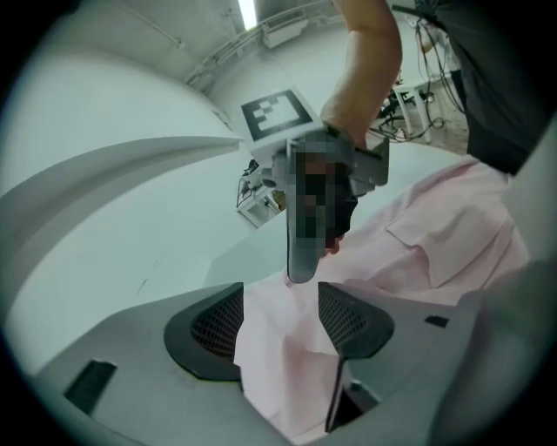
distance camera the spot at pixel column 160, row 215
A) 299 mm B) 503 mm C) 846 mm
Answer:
B
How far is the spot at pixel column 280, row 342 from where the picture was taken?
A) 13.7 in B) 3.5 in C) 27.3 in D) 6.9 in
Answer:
D
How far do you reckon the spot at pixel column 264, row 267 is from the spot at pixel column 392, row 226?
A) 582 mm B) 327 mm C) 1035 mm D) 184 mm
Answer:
B
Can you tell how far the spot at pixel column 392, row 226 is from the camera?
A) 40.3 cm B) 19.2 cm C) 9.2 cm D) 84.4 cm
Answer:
B
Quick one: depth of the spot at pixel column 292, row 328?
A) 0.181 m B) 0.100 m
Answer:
A
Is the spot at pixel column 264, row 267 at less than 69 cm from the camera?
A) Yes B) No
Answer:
A
